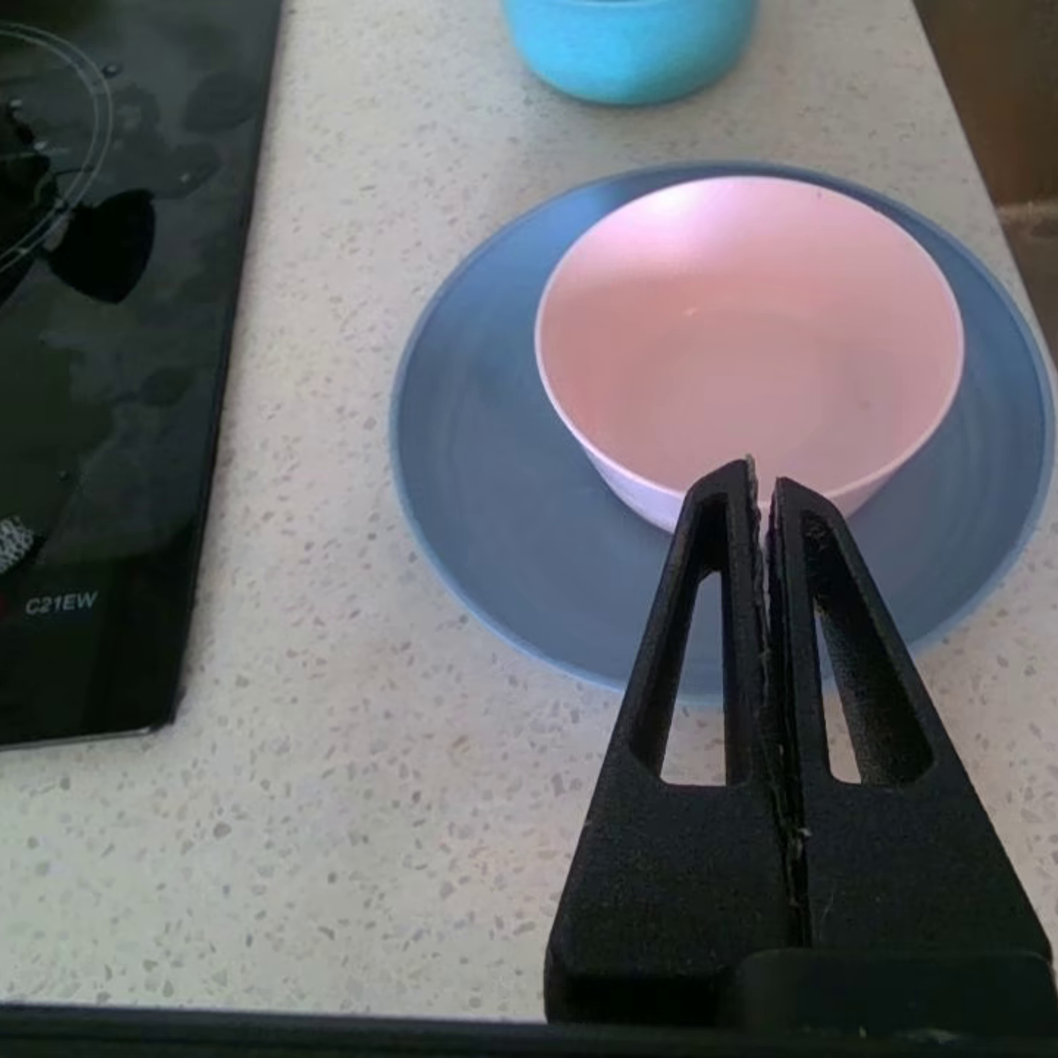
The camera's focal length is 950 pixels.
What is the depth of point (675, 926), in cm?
7.3
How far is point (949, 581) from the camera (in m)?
0.249
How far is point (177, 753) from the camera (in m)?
0.249
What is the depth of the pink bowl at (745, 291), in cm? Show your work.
True size: about 8.5 cm
Opposite edges: (738, 177), (756, 458)
Size in pixels = sqrt((756 - 738)^2 + (458 - 177)^2) = 282 px
Depth = focal length * true size / size in pixels = 950 * 8.5 / 282 = 28.6 cm
